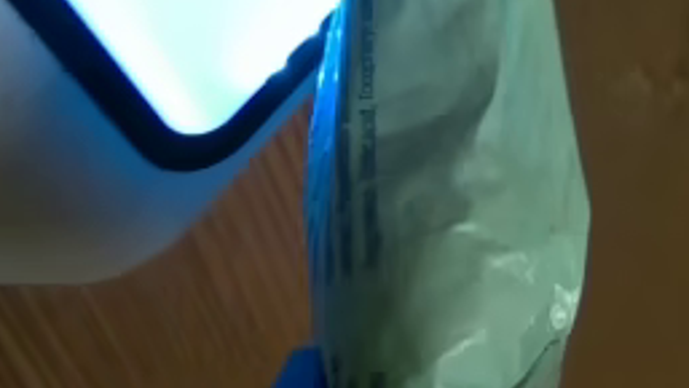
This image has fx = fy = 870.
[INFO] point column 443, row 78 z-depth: 81 millimetres
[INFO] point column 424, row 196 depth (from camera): 80 millimetres
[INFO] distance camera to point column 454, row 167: 80 millimetres
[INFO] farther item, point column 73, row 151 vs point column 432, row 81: point column 73, row 151
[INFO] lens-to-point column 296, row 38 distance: 151 millimetres
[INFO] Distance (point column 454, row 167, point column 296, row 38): 78 millimetres
